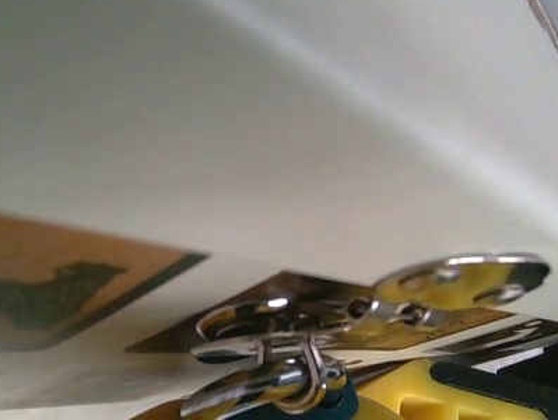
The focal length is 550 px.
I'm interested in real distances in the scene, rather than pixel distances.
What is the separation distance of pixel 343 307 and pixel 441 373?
0.215ft

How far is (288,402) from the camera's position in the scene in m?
0.075

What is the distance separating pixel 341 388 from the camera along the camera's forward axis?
81mm

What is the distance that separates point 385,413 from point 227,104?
6.5cm

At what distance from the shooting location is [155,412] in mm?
84

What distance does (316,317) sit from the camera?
0.233ft

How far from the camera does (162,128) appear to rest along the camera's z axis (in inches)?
1.42

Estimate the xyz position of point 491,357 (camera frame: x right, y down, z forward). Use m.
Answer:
(0.055, 0.038, 0.143)

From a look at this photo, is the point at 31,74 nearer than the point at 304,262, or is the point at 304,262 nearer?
the point at 31,74

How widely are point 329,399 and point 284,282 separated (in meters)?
0.028

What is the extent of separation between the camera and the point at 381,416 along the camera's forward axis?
8.3cm

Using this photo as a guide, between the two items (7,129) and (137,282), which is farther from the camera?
(137,282)

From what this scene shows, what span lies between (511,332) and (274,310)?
6.6cm

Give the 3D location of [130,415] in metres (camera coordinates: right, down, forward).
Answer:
(-0.045, 0.063, 0.164)

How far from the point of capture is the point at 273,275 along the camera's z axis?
0.191ft

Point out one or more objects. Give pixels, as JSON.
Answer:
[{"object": "cream patterned box", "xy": [242, 76]}]

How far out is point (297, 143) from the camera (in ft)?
0.129
